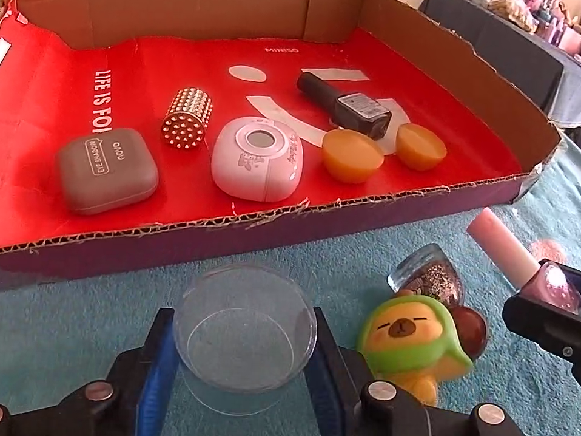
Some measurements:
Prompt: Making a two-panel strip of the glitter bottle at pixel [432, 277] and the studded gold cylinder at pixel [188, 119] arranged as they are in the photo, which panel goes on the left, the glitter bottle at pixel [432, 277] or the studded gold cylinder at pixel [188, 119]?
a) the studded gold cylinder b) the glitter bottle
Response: a) the studded gold cylinder

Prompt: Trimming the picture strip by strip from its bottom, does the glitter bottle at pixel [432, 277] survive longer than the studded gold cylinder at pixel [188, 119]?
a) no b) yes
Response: a) no

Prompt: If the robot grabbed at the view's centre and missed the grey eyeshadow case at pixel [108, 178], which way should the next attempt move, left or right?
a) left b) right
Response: a) left

